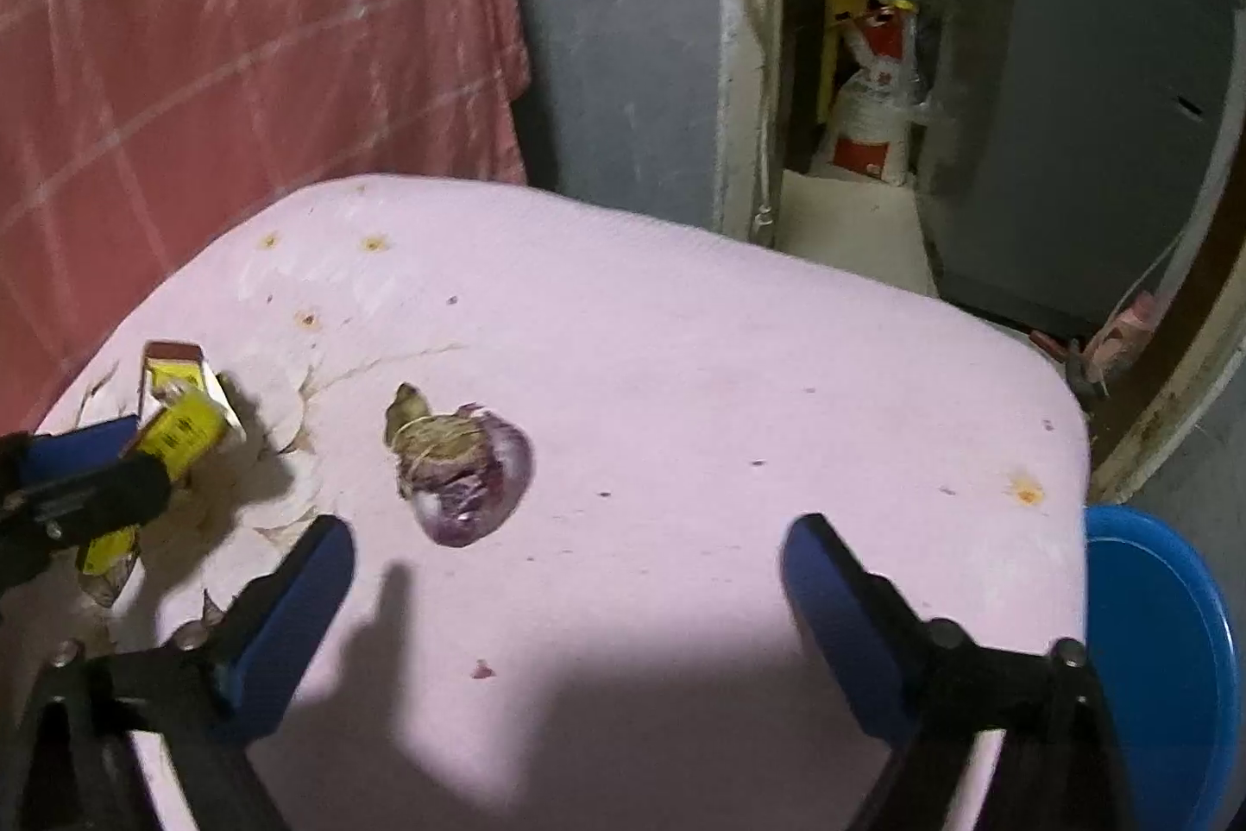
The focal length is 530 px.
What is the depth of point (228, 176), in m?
0.29
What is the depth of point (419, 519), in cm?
13.8
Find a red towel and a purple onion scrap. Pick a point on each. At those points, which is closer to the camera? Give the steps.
Red towel: pixel (185, 68), depth ≈ 22.2 cm
Purple onion scrap: pixel (462, 470), depth ≈ 13.7 cm
Depths: 13.7 < 22.2
Closer to the camera: purple onion scrap
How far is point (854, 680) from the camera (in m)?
0.07
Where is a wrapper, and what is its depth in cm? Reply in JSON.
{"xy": [181, 431], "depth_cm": 11.8}
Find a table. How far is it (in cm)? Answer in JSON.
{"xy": [746, 361], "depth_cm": 16.3}
